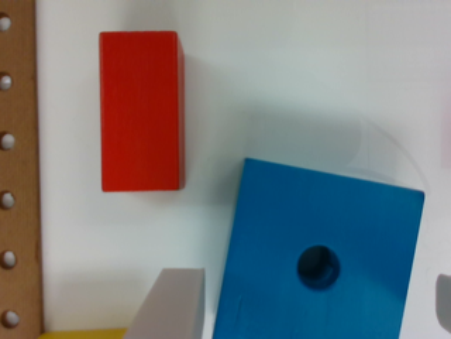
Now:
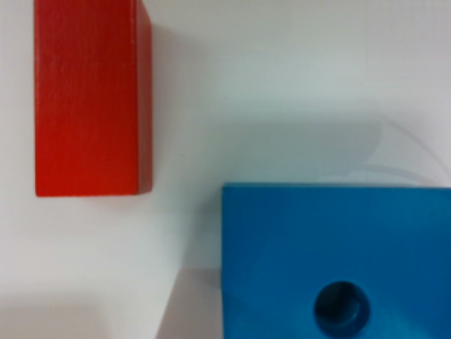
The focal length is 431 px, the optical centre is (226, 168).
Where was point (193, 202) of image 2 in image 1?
[218, 197]
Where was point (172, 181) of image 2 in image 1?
[201, 180]
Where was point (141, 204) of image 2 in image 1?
[176, 198]
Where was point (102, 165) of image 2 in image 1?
[151, 167]
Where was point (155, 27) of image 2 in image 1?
[187, 57]
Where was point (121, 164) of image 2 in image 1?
[166, 166]
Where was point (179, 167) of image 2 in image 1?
[206, 168]
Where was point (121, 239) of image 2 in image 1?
[161, 226]
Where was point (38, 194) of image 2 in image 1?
[104, 189]
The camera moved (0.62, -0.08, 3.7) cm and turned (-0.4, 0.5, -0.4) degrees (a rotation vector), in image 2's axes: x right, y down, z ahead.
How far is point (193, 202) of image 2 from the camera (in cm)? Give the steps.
In image 1: (218, 197)
Lens distortion: small
Corrected for the turn = (218, 197) rotated by (0.4, -0.5, 0.4) degrees = (214, 194)
Disparity in x = 214 − 193 = 21 px
Pixels from centre = 214 − 226 = -12 px
Depth = (focal length × move right − pixels from centre × move ahead) / disparity = (431 × 0.62 − (-12) × 3.7) / 21 = (267.22 − (-44.4)) / 21 = 311.62 / 21 = 14.8 cm
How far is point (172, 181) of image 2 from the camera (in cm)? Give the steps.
In image 1: (201, 180)
Lens distortion: small
Corrected for the turn = (201, 180) rotated by (0.4, -0.5, 0.4) degrees = (197, 177)
Disparity in x = 197 − 172 = 25 px
Pixels from centre = 197 − 226 = -29 px
Depth = (focal length × move right − pixels from centre × move ahead) / disparity = (431 × 0.62 − (-29) × 3.7) / 25 = (267.22 − (-107.3)) / 25 = 374.52 / 25 = 15.0 cm
